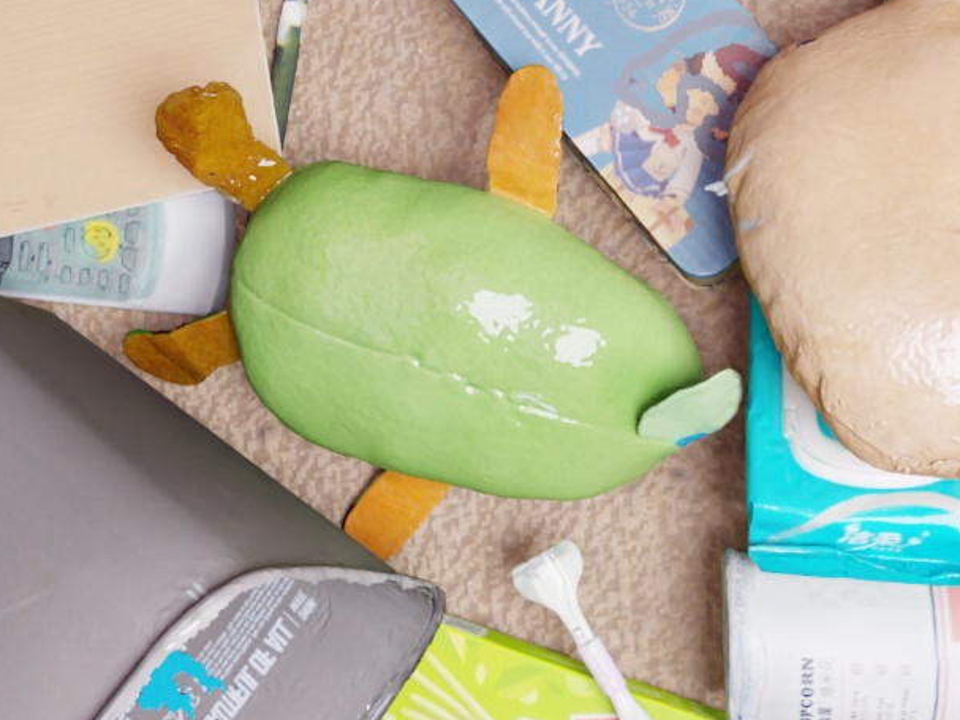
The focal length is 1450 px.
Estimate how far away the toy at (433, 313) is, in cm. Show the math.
Opposite edges: (144, 371), (734, 371)
Physical size ≈ 23.8 cm
Size in the image = 734 - 144 = 590 px
Distance from the camera = focal length · physical size / size in the image = 1450 · 23.8 / 590 = 58.5 cm
